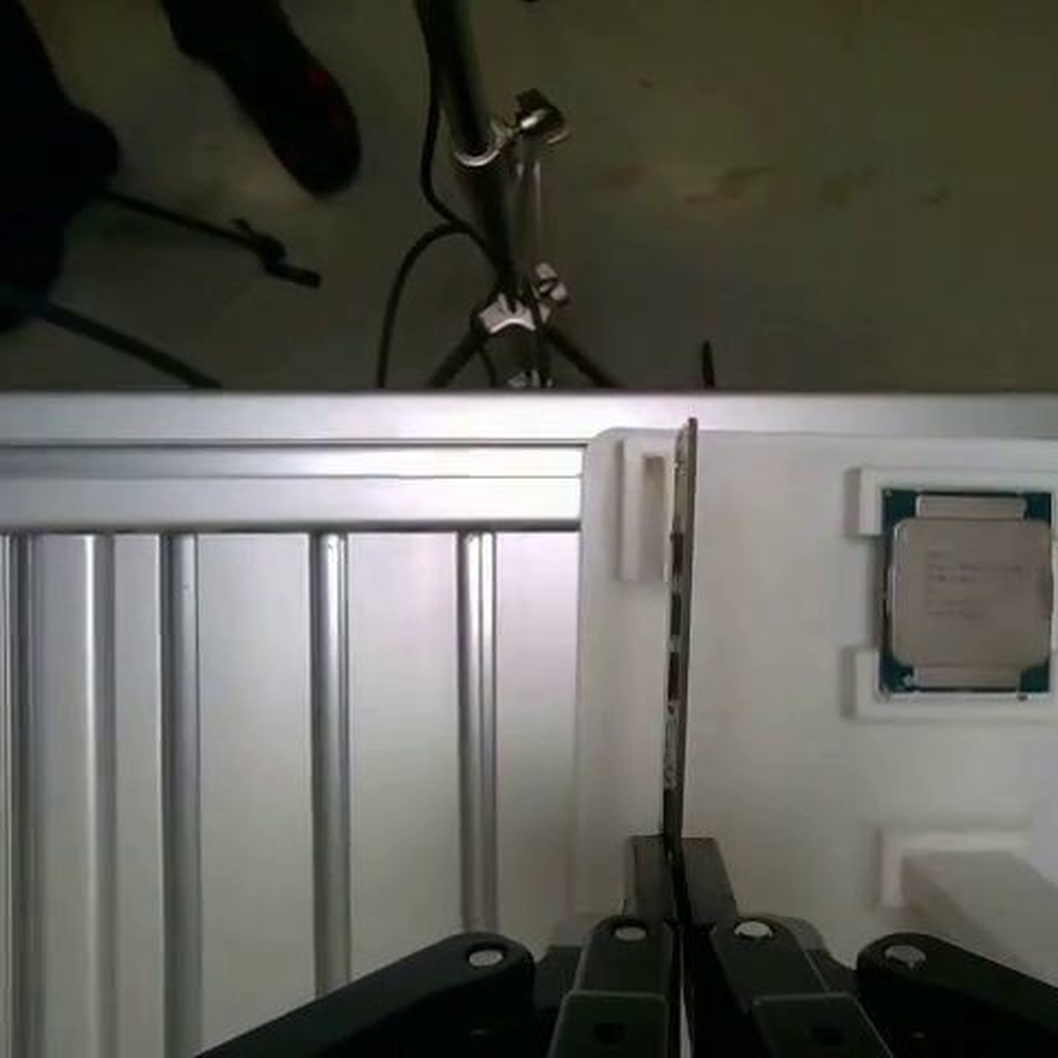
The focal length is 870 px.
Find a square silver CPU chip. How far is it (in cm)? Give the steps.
Location: (966, 552)
Opposite edges: (966, 690), (969, 494)
Size in pixels = √((969 - 966)² + (690 - 494)²) = 196 px
True size ≈ 5.0 cm
Depth = focal length · true size / size in pixels = 870 · 5.0 / 196 = 22.2 cm
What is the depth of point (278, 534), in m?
0.23
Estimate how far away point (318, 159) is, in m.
1.06
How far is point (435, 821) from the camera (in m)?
0.23
